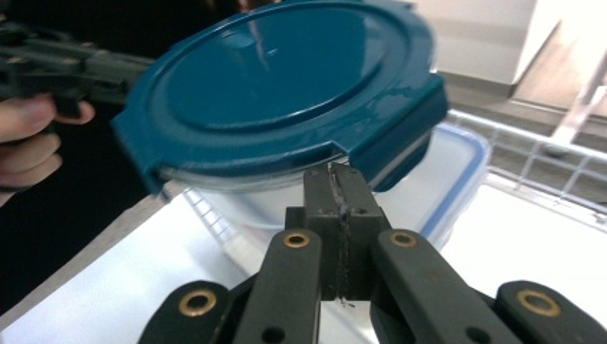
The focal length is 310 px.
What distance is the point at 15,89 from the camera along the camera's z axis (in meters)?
0.157

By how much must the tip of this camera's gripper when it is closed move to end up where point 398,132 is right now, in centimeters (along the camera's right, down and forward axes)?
(3.4, -2.4, 2.7)

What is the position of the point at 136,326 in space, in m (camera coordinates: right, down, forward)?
(-0.231, 0.215, 0.430)

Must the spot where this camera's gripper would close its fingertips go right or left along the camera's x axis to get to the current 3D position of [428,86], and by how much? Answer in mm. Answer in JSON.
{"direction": "right", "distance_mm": 49}

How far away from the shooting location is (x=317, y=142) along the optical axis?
135 mm

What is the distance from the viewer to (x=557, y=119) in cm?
139.7

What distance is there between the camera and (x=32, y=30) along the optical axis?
0.657 ft

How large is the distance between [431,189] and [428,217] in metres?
0.018

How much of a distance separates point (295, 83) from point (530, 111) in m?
1.712

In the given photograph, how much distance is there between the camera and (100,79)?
17.6 centimetres

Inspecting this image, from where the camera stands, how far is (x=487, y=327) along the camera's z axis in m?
0.047

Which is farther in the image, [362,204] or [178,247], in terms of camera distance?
[178,247]

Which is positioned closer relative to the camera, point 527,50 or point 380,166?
point 380,166

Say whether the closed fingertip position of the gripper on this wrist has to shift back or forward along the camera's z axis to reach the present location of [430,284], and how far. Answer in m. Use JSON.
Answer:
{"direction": "back", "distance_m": 0.056}

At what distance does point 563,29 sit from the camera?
175.2cm

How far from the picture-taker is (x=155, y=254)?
1.668 ft

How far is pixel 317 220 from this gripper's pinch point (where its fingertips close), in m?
0.034

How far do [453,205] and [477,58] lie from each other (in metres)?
1.718

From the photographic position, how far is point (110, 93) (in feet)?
0.600

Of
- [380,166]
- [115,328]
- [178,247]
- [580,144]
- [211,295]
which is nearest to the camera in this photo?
[211,295]

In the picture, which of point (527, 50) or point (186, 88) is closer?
point (186, 88)

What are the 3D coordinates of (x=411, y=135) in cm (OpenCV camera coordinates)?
(5.0, -1.7, 14.4)

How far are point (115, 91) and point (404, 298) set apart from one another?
19.4 cm

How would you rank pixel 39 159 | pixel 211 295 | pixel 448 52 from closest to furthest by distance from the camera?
1. pixel 211 295
2. pixel 39 159
3. pixel 448 52

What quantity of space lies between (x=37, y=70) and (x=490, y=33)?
5.701 feet

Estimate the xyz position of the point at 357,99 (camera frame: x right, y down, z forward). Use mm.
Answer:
(26, -35, 151)
